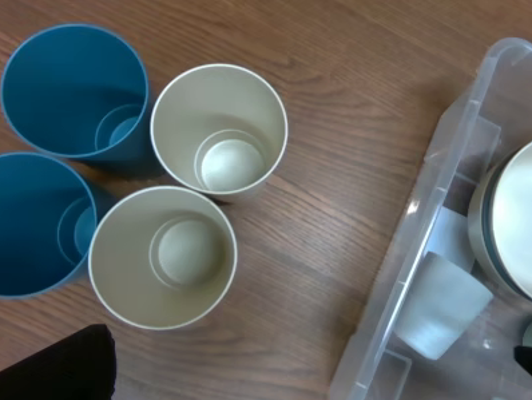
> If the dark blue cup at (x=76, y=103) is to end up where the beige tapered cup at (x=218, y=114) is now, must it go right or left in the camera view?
right
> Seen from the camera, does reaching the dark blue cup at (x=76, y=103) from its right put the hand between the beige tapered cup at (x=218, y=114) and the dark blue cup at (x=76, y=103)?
yes
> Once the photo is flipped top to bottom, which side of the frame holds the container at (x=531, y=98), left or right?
right
